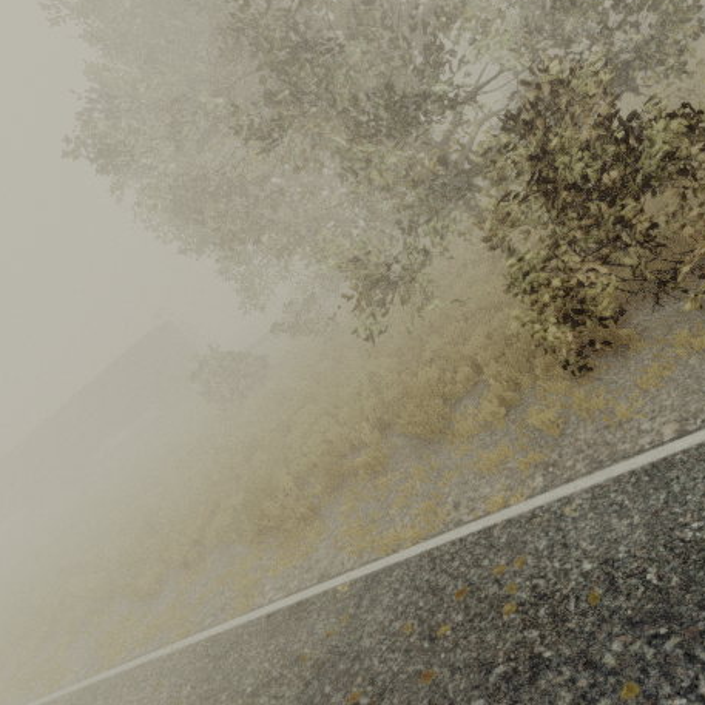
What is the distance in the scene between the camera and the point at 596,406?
577cm

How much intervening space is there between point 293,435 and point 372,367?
260cm

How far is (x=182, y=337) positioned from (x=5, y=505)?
72.4 feet

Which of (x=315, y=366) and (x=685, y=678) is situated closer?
(x=685, y=678)

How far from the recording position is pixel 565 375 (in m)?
6.81

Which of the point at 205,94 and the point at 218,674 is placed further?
the point at 205,94

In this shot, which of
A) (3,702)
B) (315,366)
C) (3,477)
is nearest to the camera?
(3,702)

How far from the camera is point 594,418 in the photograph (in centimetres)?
569

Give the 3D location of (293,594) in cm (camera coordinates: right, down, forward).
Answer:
(-78, 339, 707)

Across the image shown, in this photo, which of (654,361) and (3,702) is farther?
(3,702)

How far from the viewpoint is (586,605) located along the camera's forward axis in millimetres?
3733

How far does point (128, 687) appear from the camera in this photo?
27.1 ft

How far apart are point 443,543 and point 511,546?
3.30ft

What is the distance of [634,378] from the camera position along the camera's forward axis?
573 centimetres

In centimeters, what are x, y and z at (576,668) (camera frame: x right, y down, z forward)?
(162, 228, 342)

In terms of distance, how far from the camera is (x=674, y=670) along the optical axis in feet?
9.69

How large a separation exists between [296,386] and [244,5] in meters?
11.9

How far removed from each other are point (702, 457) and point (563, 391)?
2477mm

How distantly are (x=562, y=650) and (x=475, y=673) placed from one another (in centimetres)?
78

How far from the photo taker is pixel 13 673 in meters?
13.8

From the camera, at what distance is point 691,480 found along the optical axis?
3934mm

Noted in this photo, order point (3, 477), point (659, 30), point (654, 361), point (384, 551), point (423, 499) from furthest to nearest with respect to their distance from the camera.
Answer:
point (3, 477)
point (659, 30)
point (423, 499)
point (384, 551)
point (654, 361)
